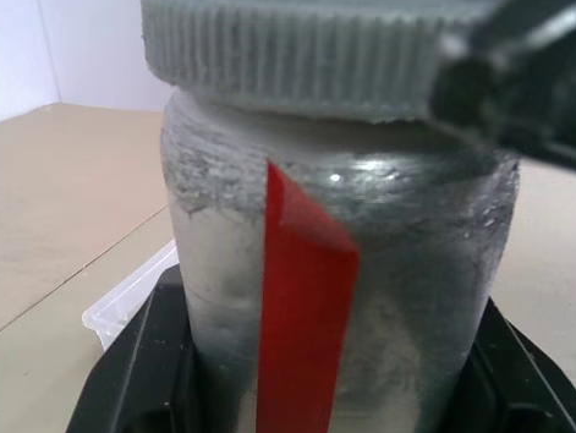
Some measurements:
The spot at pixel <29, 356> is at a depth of 24.8 cm.
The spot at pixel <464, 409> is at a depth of 6.6 cm.
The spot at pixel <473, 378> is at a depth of 6.4 cm.
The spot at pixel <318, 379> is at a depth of 5.7 cm.
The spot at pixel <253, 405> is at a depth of 6.2 cm.
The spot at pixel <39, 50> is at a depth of 76.5 cm.
